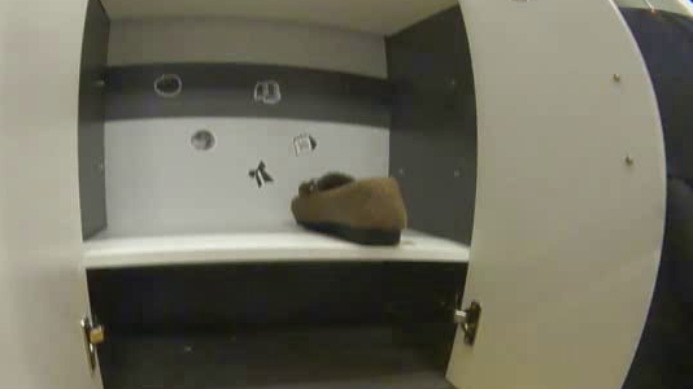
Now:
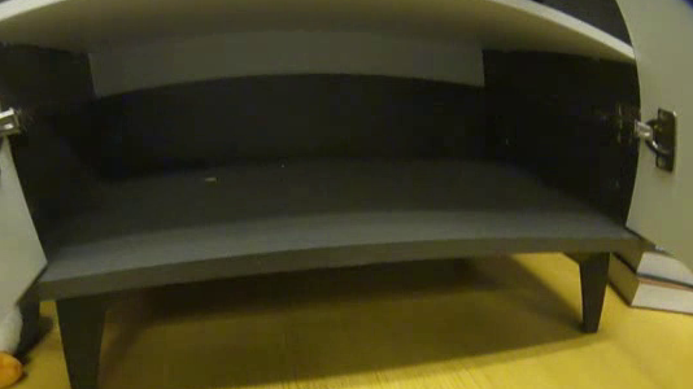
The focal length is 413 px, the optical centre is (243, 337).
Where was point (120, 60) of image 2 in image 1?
hidden
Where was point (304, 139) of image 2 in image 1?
[249, 311]
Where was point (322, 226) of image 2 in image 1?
out of view
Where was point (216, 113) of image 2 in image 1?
[191, 290]
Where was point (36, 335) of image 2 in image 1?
out of view
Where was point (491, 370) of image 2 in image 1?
out of view
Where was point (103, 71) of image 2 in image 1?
hidden
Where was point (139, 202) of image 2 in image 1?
[146, 363]
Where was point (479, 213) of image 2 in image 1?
[342, 381]
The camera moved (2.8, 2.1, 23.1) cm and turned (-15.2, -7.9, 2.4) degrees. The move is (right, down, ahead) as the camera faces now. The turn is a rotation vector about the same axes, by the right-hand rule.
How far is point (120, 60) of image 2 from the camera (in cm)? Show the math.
Match in image 1: hidden, so can't triangulate
Depth: about 33.8 cm
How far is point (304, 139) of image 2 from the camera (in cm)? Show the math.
Match in image 1: (249, 311)
Lens distortion: too large to triangulate
Depth: about 40.6 cm
